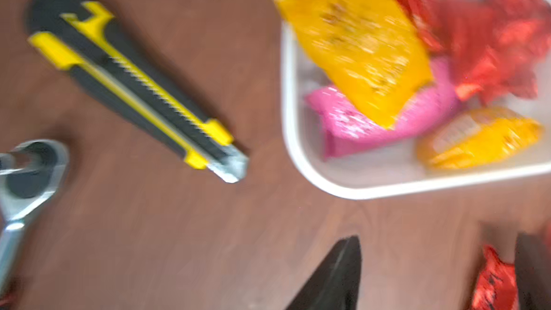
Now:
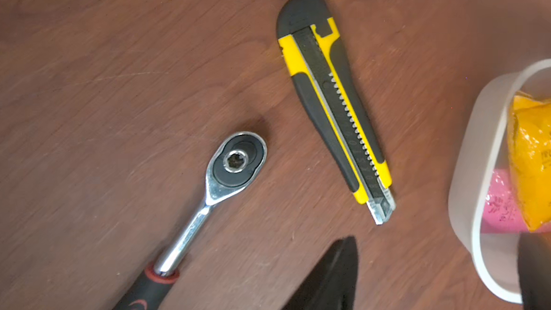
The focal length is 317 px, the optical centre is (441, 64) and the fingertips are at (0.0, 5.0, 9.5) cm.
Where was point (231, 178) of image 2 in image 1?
[29, 188]
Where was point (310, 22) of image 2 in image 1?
[61, 12]
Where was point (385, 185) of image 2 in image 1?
[224, 142]
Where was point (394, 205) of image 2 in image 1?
[248, 159]
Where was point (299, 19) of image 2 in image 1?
[49, 13]
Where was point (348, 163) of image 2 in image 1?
[167, 133]
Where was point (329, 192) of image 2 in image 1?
[168, 171]
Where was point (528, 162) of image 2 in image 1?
[321, 55]
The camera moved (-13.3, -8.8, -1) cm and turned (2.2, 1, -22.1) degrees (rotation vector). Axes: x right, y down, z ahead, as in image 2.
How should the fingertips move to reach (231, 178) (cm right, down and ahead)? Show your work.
Same point in image 1: (29, 188)
Lens distortion: small
Without the rotation = (29, 188) rotated by (-2.2, -1, 22.1) degrees = (-8, 34)
Shift in x = -8 - 231 = -239 px
Pixels from centre = -8 - 441 = -449 px
Depth = (focal length · move right - pixels from centre · move ahead) / shift = (317 · (-13.3) - (-449) · (-1)) / (-239) = (-4216.1 - 449) / (-239) = -4665.1 / (-239) = 19.5 cm
Right of the camera ≈ -12.9 cm
Down from the camera ≈ 6.5 cm
Offset = (right, down, depth) - fingertips = (-12.9, 6.5, 19.5) - (0.0, 5.0, 9.5) = (-12.9, 1.5, 10.0) cm
Between the fingers? no
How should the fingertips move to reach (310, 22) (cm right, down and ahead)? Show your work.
Same point in image 1: (61, 12)
Lens distortion: small
Without the rotation = (61, 12) rotated by (-2.2, -1, 22.1) degrees = (99, -117)
Shift in x = 99 - 310 = -211 px
Pixels from centre = 99 - 441 = -342 px
Depth = (focal length · move right - pixels from centre · move ahead) / shift = (317 · (-13.3) - (-342) · (-1)) / (-211) = (-4216.1 - 342) / (-211) = -4558.1 / (-211) = 21.6 cm
Right of the camera ≈ -8.9 cm
Down from the camera ≈ -2.7 cm
Offset = (right, down, depth) - fingertips = (-8.9, -2.7, 21.6) - (0.0, 5.0, 9.5) = (-8.9, -7.7, 12.1) cm
Between the fingers? no
